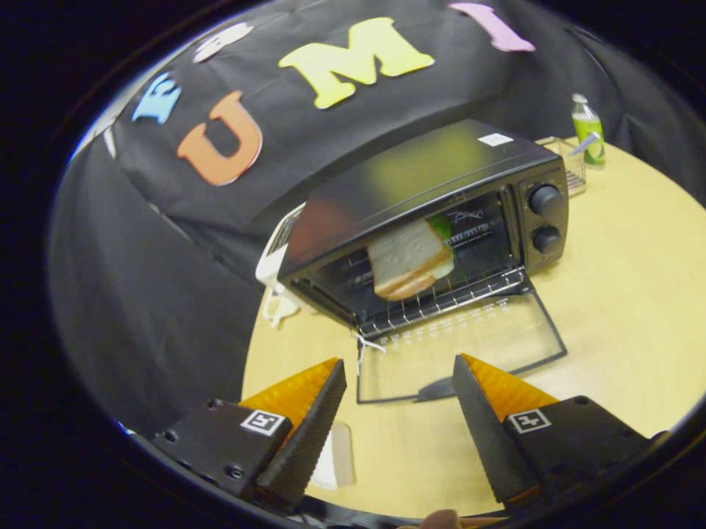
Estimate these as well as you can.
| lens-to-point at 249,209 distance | 69 centimeters. |
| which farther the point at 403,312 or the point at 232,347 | The point at 232,347. |
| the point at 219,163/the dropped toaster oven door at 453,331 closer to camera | The dropped toaster oven door at 453,331. |
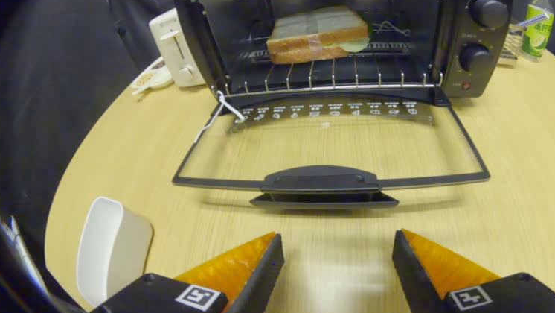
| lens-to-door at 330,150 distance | 23 centimeters. |
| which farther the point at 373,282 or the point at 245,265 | The point at 373,282. |
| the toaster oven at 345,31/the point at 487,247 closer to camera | The point at 487,247. |
